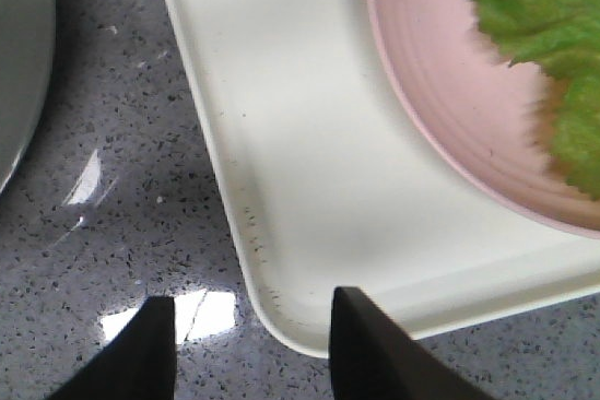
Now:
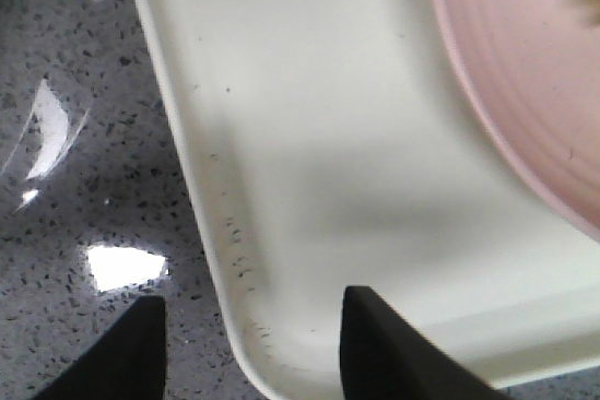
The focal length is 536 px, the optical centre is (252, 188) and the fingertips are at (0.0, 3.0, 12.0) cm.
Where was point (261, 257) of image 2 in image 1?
[271, 238]
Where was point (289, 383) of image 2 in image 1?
[293, 331]
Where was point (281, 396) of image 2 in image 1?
[288, 338]
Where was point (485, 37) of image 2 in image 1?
[422, 72]
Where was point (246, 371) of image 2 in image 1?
[261, 318]
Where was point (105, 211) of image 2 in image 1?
[156, 205]
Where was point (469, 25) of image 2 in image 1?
[408, 64]
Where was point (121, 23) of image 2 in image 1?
[169, 72]
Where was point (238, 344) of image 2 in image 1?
[256, 299]
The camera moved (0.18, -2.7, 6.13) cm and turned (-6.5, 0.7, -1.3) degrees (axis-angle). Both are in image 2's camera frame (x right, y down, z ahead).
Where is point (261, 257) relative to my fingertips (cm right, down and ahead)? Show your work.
Same point in image 1: (271, 238)
Lens distortion: small
Corrected for the turn = (271, 238) rotated by (6.5, -0.7, 1.3) degrees = (264, 177)
Disparity in y = 177 - 257 = -80 px
Pixels from centre = 177 - 188 = -11 px
Depth = (focal length * move down - pixels from centre * move ahead) / disparity = (536 * (-2.7) - (-11) * 6.13) / (-80) = (-1447.2 - (-67.43)) / (-80) = -1379.77 / (-80) = 17.2 cm
Right of the camera = (x - centre x) * depth / focal length = (261 - 252) * 17.2 / 536 = 0.3 cm
Down from the camera = (y - centre y) * depth / focal length = (257 - 188) * 17.2 / 536 = 2.2 cm
From the fingertips = (right, down, depth) - fingertips = (0.3, 2.2, 17.2) - (0.0, 3.0, 12.0) = (0.3, -0.8, 5.2) cm
If I closed now, would that point be between the fingertips? no
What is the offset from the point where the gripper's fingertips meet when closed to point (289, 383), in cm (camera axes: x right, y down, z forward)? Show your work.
Same point in image 1: (293, 331)
Lens distortion: small
Corrected for the turn = (293, 331) rotated by (6.5, -0.7, 1.3) degrees = (283, 268)
Disparity in y = 268 - 383 = -115 px
Pixels from centre = 268 - 188 = 80 px
Depth = (focal length * move down - pixels from centre * move ahead) / disparity = (536 * (-2.7) - 80 * 6.13) / (-115) = (-1447.2 - 490.4) / (-115) = -1937.6 / (-115) = 16.8 cm
Right of the camera = (x - centre x) * depth / focal length = (289 - 252) * 16.8 / 536 = 1.2 cm
Down from the camera = (y - centre y) * depth / focal length = (383 - 188) * 16.8 / 536 = 6.1 cm
From the fingertips = (right, down, depth) - fingertips = (1.2, 6.1, 16.8) - (0.0, 3.0, 12.0) = (1.2, 3.1, 4.8) cm
If I closed now, would that point be between the fingertips? no
